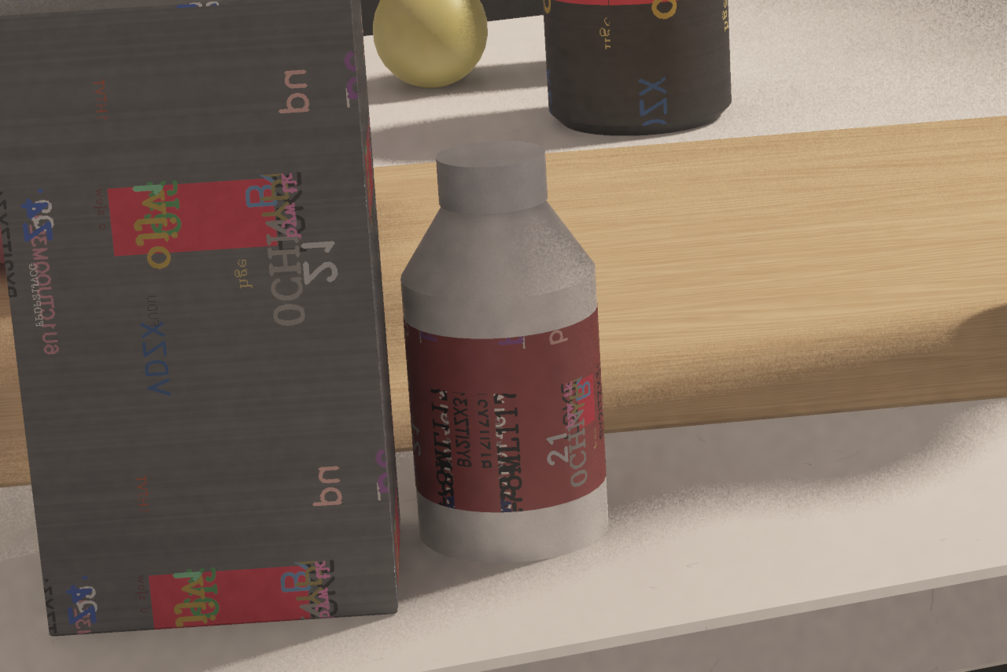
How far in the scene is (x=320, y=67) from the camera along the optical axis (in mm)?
677

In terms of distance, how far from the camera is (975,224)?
104.6cm

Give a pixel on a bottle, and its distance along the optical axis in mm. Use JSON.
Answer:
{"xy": [503, 366], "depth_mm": 734}

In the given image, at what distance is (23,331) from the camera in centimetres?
69.5

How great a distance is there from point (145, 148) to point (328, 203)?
48 mm

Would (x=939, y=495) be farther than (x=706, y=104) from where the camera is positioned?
No

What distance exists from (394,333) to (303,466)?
0.252 m

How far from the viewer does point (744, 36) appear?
142.2 centimetres

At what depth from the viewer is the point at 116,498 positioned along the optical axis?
70.9 centimetres

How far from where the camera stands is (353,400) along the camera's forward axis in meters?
0.703

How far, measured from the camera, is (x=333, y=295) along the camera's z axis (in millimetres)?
695

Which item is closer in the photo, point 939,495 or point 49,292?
point 49,292

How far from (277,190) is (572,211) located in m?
0.424

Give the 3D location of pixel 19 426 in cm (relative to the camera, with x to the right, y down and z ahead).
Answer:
(-15.7, 3.0, 88.4)

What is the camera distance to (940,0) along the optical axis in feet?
4.867

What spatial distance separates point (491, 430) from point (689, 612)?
0.075 metres

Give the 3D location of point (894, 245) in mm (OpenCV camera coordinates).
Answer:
(147, -34, 1025)

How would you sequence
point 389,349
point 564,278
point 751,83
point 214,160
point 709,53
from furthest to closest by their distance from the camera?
point 751,83, point 709,53, point 389,349, point 564,278, point 214,160
